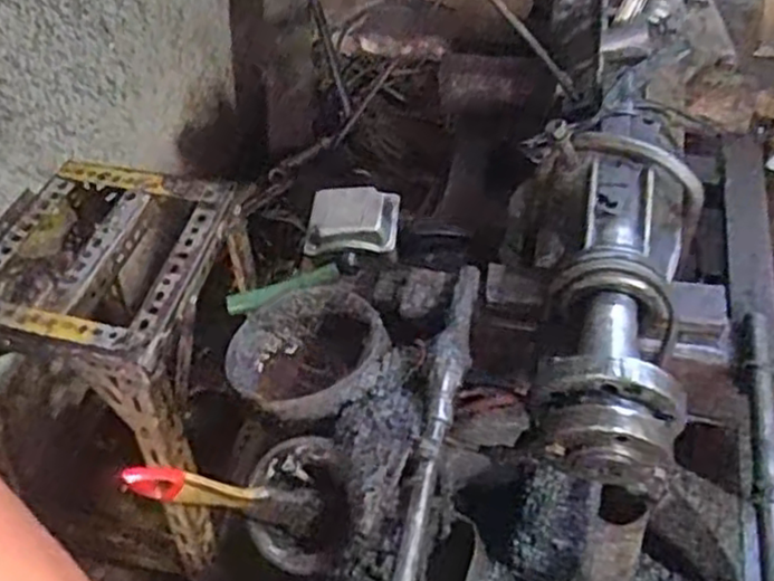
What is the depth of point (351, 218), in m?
0.717
